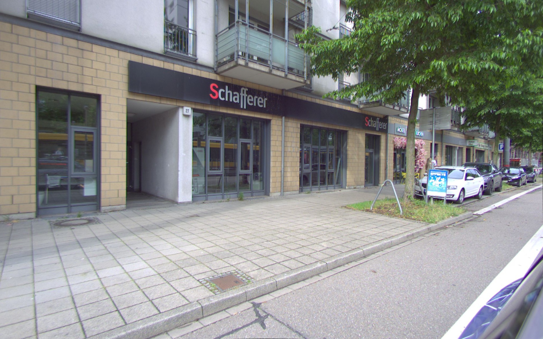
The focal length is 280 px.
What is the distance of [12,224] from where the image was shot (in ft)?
19.2

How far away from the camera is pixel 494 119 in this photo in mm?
19673

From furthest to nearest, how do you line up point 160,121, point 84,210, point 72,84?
1. point 160,121
2. point 84,210
3. point 72,84

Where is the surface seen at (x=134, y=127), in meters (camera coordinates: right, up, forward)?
(-5.91, 1.65, 12.43)

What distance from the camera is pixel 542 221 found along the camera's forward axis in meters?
7.85

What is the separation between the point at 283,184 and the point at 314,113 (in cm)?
345

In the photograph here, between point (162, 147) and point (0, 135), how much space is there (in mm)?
4296

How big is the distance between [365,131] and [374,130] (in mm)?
977

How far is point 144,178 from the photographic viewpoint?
11.4 m

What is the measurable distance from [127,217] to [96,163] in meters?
1.90

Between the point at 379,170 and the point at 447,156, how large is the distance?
39.9ft

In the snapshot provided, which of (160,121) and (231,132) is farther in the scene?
(231,132)

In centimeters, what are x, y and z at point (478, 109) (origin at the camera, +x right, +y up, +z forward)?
(1484, 384, 1976)

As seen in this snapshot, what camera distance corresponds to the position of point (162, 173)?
9837 mm

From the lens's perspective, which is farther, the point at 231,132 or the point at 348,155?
the point at 231,132

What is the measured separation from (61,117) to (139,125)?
280cm

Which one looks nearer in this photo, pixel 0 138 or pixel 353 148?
pixel 0 138

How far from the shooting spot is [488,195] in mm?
14209

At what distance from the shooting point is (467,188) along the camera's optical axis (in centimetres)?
1160

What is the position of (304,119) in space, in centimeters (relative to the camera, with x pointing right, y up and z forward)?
(160, 196, 1223)

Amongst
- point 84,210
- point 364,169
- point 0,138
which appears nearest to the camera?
point 0,138

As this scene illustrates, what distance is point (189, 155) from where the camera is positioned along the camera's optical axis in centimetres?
1058

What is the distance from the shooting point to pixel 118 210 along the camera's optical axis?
24.5 ft
